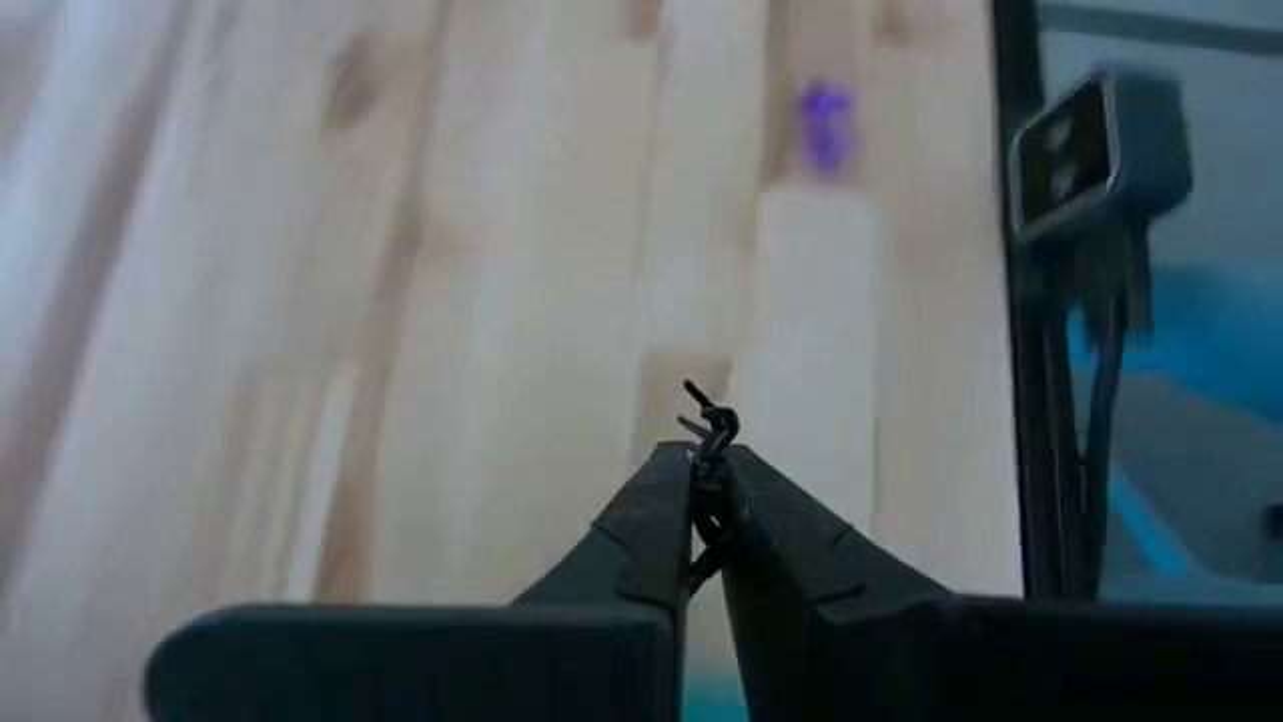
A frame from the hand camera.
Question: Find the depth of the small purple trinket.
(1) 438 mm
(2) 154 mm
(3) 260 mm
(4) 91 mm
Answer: 3

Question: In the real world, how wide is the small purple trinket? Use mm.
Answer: 22 mm

